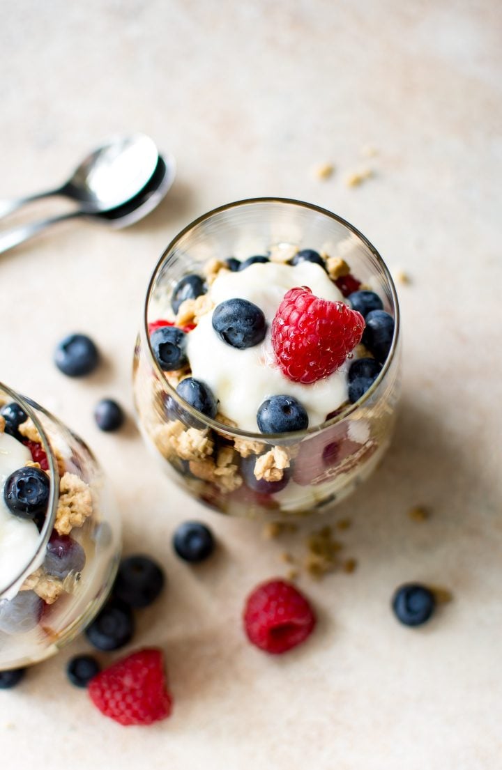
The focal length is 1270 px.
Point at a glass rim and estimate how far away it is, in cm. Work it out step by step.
Position in the image: (236, 430)
Edge pixels: (256, 198), (284, 441)
Apparent size = √((284 − 256)² + (441 − 198)²) = 245 px
True size ≈ 6.6 cm
Depth = focal length × true size / apparent size = 1270 × 6.6 / 245 = 34.2 cm
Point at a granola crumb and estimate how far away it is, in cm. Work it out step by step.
Position in the image: (72, 504)
Edge pixels: (67, 534), (77, 476)
Apparent size = √((77 − 67)² + (534 − 476)²) = 59 px
True size ≈ 1.7 cm
Depth = focal length × true size / apparent size = 1270 × 1.7 / 59 = 36.6 cm
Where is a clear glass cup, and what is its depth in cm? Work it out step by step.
Position in the image: (235, 447)
Edge pixels: (263, 200), (267, 517)
Apparent size = √((267 − 263)² + (517 − 200)²) = 317 px
True size ≈ 9.3 cm
Depth = focal length × true size / apparent size = 1270 × 9.3 / 317 = 37.3 cm
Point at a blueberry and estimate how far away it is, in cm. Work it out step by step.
Position in the image: (111, 627)
Edge pixels: (96, 648), (127, 604)
Apparent size = √((127 − 96)² + (648 − 604)²) = 54 px
True size ≈ 1.7 cm
Depth = focal length × true size / apparent size = 1270 × 1.7 / 54 = 40.0 cm
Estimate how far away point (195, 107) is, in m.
0.472
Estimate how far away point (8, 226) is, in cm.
46.0
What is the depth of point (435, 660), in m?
0.412
